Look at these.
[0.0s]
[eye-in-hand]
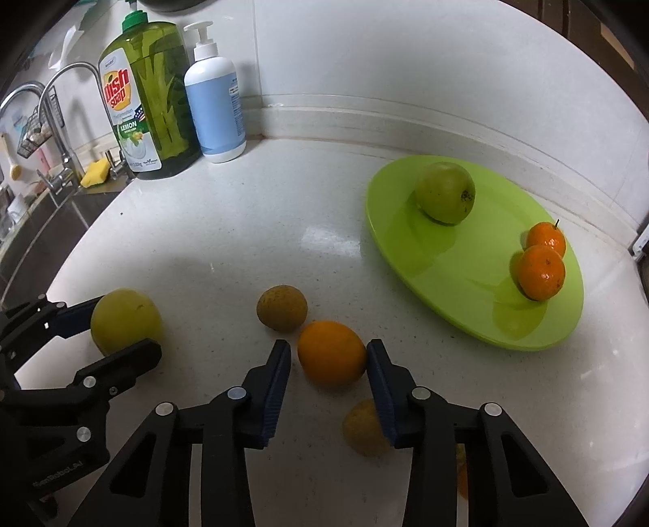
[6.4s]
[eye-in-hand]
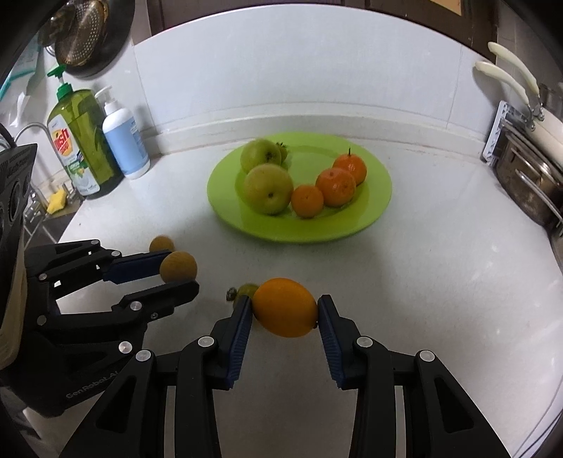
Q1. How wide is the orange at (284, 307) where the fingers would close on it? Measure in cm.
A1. 3.7 cm.

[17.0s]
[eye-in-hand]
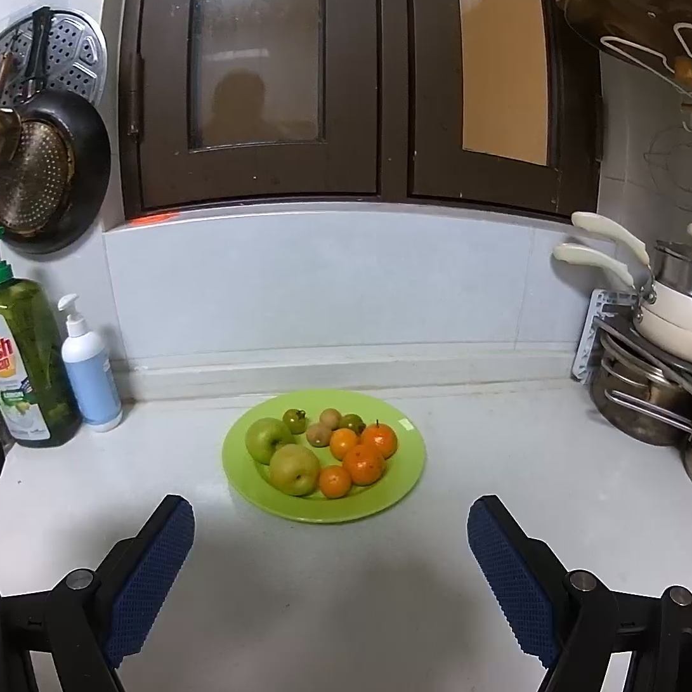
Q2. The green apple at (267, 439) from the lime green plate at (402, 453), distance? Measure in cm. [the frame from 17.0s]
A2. 14.8 cm.

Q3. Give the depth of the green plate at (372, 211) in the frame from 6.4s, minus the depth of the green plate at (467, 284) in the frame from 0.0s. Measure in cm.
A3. 4.5 cm.

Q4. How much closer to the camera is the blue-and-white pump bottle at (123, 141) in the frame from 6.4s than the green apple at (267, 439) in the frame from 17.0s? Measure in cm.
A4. 14.6 cm.

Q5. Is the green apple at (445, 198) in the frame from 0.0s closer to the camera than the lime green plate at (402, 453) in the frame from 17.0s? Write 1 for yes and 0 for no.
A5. 1

